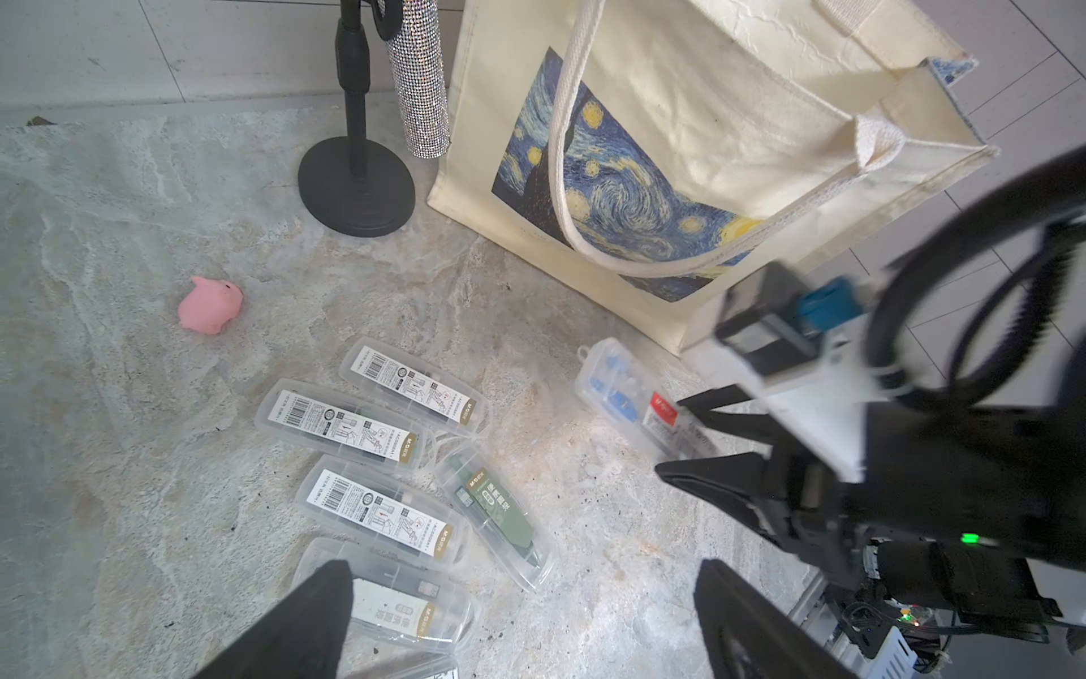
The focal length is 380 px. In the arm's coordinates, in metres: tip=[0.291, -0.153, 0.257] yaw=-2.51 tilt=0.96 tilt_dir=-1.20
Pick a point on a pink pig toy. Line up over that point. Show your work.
Pink pig toy: pixel (209, 307)
Going straight down, the gripper lands at: (426, 559)
Gap right in the image: about -0.185 m
Gap up in the image: about 0.167 m
Image right, in the arm's axes = (cos(yaw), sin(yaw)) = (cos(-2.51), sin(-2.51)) = (-0.807, -0.590)
Image up, in the arm's axes = (-sin(yaw), cos(yaw)) = (0.590, -0.807)
Move = gap right * image right + gap up * image up = -0.185 * (-0.807, -0.590) + 0.167 * (0.590, -0.807) = (0.248, -0.026) m
New position = tip + move = (0.291, -0.153) + (0.248, -0.026) = (0.539, -0.179) m
Distance to move = sqrt(0.248^2 + (-0.026)^2) = 0.249 m
Lined up before the move (within 0.02 m)? 0.249 >= 0.02, so no
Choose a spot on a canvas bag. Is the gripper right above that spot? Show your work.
Canvas bag: pixel (725, 100)
Going straight down, the gripper lands at: (426, 559)
Gap right in the image: about 0.115 m
Gap up in the image: about 0.216 m
Image right, in the arm's axes = (cos(yaw), sin(yaw)) = (cos(-2.51), sin(-2.51)) = (-0.807, -0.590)
Image up, in the arm's axes = (-sin(yaw), cos(yaw)) = (0.590, -0.807)
Move = gap right * image right + gap up * image up = 0.115 * (-0.807, -0.590) + 0.216 * (0.590, -0.807) = (0.035, -0.242) m
New position = tip + move = (0.291, -0.153) + (0.035, -0.242) = (0.326, -0.395) m
Distance to move = sqrt(0.035^2 + (-0.242)^2) = 0.245 m
Lined up (within 0.02 m)? 0.245 >= 0.02, so no
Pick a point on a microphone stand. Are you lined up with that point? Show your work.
Microphone stand: pixel (356, 185)
Going straight down, the gripper lands at: (426, 559)
Gap right in the image: about -0.105 m
Gap up in the image: about 0.319 m
Image right, in the arm's axes = (cos(yaw), sin(yaw)) = (cos(-2.51), sin(-2.51)) = (-0.807, -0.590)
Image up, in the arm's axes = (-sin(yaw), cos(yaw)) = (0.590, -0.807)
Move = gap right * image right + gap up * image up = -0.105 * (-0.807, -0.590) + 0.319 * (0.590, -0.807) = (0.273, -0.195) m
New position = tip + move = (0.291, -0.153) + (0.273, -0.195) = (0.564, -0.348) m
Distance to move = sqrt(0.273^2 + (-0.195)^2) = 0.335 m
Lined up (within 0.02 m)? 0.335 >= 0.02, so no
